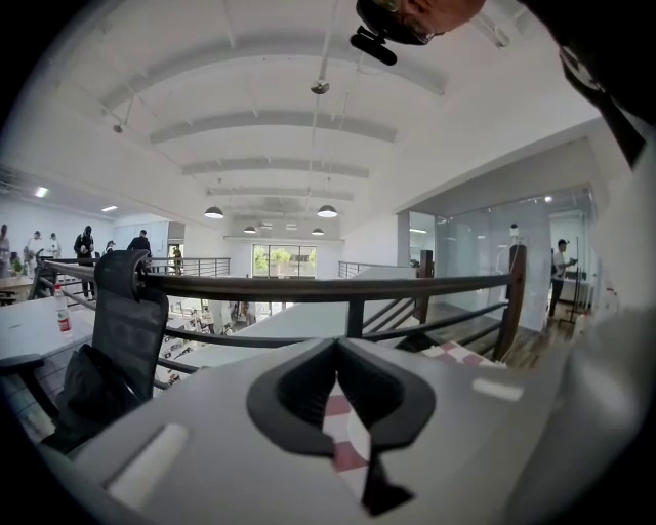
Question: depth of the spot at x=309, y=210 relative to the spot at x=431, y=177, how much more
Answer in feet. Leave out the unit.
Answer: 10.7

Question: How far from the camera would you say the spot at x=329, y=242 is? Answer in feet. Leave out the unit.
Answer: 17.4

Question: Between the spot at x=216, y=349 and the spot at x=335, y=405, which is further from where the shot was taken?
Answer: spot at x=216, y=349

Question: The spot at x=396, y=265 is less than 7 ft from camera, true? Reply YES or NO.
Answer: NO.

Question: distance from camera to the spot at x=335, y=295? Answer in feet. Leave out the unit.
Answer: 1.7

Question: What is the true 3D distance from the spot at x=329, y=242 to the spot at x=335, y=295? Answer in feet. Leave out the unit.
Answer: 16.0

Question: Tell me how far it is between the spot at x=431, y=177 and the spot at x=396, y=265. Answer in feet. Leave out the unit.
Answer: 6.2

